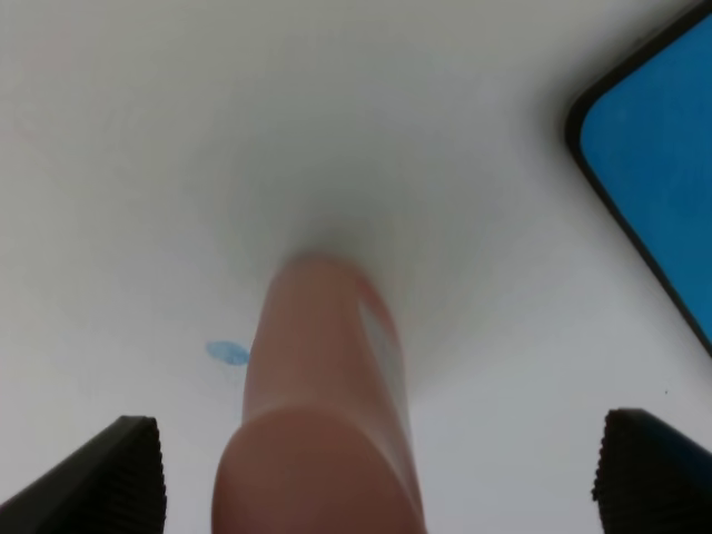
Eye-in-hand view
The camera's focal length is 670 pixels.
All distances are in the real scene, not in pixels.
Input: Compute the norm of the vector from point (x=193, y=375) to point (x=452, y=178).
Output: I get 79 mm.
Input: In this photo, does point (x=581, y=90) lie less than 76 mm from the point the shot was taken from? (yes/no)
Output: no
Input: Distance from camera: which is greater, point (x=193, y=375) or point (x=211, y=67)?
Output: Point (x=193, y=375) is deeper.
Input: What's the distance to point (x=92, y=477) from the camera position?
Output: It's roughly 92 mm from the lens.
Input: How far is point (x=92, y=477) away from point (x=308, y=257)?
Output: Approximately 80 mm.
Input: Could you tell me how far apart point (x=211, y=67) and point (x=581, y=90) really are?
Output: That's roughly 81 mm.
